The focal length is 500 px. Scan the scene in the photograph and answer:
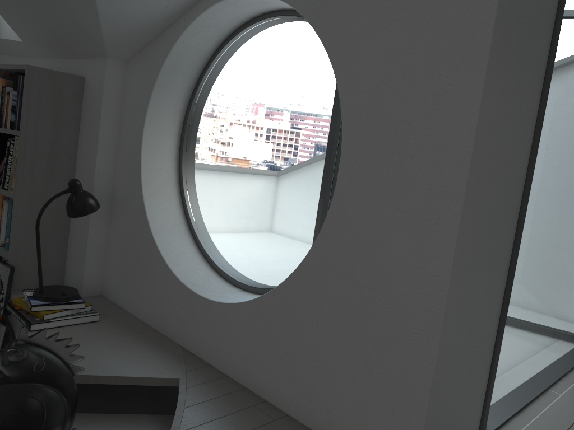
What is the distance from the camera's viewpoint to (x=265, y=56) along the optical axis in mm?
30830

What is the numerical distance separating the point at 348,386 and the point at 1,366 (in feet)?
3.84

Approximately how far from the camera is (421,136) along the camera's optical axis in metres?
1.67

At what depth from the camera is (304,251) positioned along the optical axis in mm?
21652

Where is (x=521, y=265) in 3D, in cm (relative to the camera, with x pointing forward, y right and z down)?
(2356, 1112, 311)

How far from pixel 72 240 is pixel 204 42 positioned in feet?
5.04

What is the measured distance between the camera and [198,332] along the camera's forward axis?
2.48 m

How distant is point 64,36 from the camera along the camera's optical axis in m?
3.01

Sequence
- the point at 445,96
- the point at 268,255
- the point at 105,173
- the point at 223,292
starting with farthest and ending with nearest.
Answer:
the point at 268,255 → the point at 105,173 → the point at 223,292 → the point at 445,96

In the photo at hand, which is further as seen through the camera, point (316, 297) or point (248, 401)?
point (248, 401)

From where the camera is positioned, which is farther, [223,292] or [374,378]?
[223,292]

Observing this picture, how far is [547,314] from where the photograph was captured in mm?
22840

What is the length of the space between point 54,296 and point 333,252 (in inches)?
64.3

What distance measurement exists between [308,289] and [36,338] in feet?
3.22

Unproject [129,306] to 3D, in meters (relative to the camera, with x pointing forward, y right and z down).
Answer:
(2.95, -0.94, 0.63)

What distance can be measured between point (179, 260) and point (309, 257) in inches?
40.7

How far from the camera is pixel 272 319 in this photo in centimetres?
213

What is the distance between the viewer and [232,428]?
1.89 m

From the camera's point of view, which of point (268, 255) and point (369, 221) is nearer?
point (369, 221)

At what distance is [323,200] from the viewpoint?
1957 centimetres

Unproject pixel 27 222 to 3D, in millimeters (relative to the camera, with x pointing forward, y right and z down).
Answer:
(3041, -1590, 138)

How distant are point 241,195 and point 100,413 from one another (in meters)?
19.8

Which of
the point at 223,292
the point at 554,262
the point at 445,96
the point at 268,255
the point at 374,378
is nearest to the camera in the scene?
the point at 445,96
